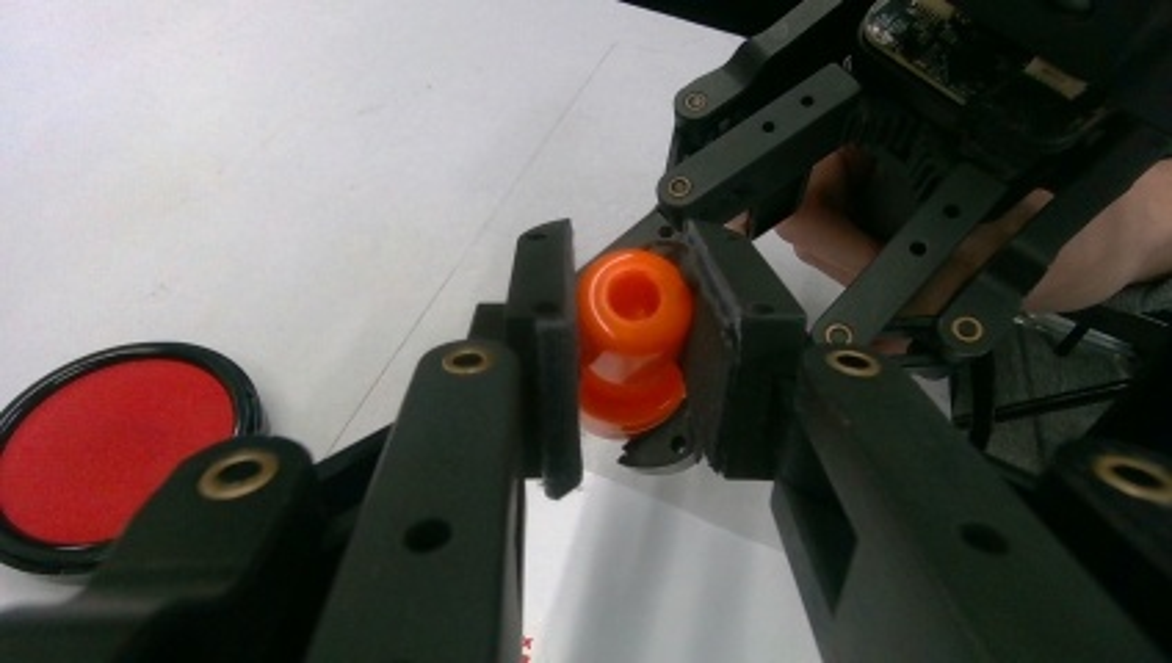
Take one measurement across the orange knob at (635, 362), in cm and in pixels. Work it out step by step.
Actual span ≈ 3.4 cm
Endpoints: (635, 250), (635, 432)
Span in pixels = 432 − 250 = 182 px
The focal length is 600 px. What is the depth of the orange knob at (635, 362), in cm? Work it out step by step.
Depth = focal length × actual span ÷ span in pixels = 600 × 3.4 ÷ 182 = 11.2 cm
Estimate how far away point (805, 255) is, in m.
0.190
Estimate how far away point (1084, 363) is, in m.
1.268
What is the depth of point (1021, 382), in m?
1.199
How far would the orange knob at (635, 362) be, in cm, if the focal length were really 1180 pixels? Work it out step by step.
Depth = focal length × actual span ÷ span in pixels = 1180 × 3.4 ÷ 182 = 22.0 cm
